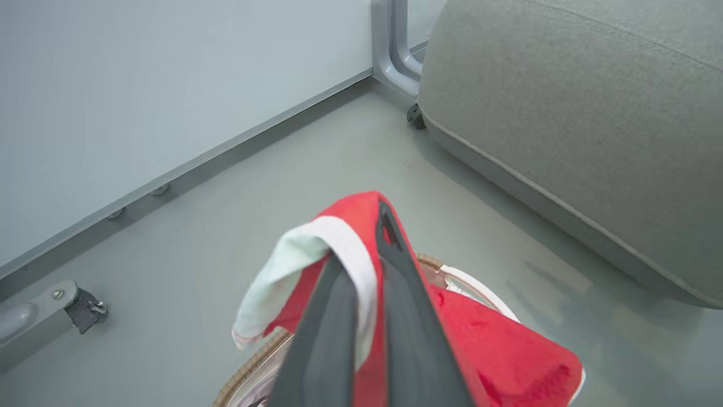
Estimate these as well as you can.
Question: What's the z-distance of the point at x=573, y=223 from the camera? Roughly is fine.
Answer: approximately 42 cm

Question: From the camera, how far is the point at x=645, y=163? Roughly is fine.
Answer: approximately 30 cm

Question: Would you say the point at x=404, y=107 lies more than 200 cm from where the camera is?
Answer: no

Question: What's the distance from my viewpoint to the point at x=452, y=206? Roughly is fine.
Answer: approximately 56 cm

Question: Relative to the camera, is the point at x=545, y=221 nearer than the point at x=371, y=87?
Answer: yes

